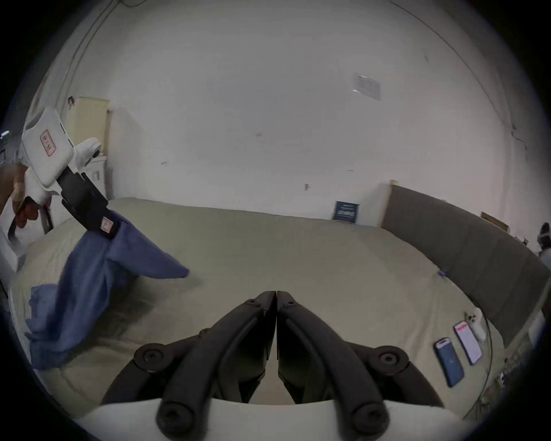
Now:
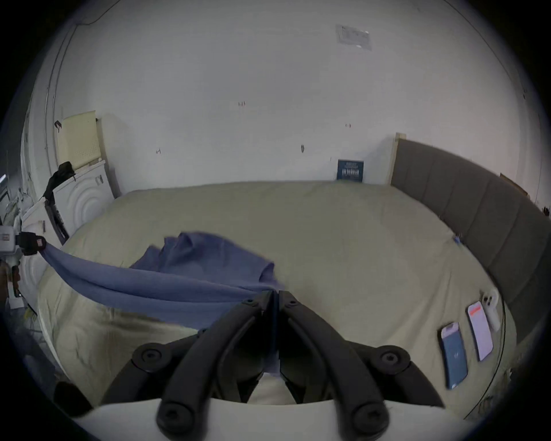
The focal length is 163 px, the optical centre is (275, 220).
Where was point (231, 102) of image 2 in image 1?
[247, 131]
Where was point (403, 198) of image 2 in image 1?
[394, 239]
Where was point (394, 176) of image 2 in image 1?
[385, 219]
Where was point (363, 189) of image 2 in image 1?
[358, 229]
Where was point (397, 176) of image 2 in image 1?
[388, 219]
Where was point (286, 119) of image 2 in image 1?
[296, 157]
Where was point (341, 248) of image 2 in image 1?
[348, 281]
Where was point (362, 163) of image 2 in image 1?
[357, 205]
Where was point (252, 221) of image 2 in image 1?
[263, 251]
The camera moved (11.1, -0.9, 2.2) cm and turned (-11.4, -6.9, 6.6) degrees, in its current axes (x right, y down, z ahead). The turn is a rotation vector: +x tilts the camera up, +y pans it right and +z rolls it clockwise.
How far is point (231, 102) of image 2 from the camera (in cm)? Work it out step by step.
Same point in image 1: (247, 131)
Lens distortion: too large to triangulate
Depth by eye ≈ 74.3 cm
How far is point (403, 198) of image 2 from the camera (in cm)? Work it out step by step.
Same point in image 1: (394, 239)
Lens distortion: too large to triangulate
Depth by eye ≈ 63.9 cm
